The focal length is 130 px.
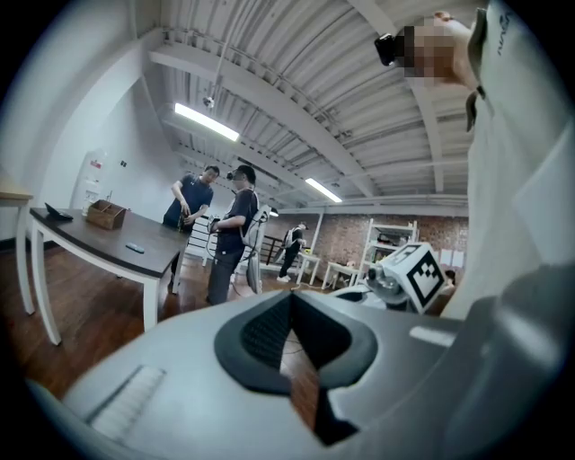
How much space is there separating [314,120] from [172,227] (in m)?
2.495

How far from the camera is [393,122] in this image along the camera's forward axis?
1.349 metres

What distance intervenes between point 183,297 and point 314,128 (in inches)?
116.76

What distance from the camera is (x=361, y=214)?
381.3 centimetres

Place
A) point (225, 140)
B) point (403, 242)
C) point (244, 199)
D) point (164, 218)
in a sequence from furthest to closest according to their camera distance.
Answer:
point (225, 140), point (403, 242), point (164, 218), point (244, 199)

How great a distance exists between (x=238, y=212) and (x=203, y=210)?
820 millimetres

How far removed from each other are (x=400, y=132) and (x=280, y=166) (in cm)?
295.6

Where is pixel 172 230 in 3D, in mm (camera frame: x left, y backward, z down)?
(1098, -1059, 23)

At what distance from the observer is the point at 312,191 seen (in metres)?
4.271

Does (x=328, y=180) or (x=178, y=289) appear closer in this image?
(x=178, y=289)

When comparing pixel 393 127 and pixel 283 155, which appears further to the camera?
pixel 283 155

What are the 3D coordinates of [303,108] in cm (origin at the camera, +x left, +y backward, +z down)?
(-24.2, -169.2, -186.6)

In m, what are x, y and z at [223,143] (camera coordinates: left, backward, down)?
(1.565, -2.799, -2.065)

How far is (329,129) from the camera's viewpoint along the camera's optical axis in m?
1.972

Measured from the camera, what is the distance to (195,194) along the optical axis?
1.430 meters

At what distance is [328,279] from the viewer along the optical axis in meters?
3.883

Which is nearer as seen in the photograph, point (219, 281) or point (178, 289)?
point (219, 281)

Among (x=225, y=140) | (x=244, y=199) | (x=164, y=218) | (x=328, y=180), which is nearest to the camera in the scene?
(x=244, y=199)

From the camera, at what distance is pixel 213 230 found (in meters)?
1.063

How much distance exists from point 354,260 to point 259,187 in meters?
3.870

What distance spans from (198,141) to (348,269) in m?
5.511

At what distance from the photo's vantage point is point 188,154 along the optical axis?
3.716m

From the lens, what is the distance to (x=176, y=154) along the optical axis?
149.66 inches
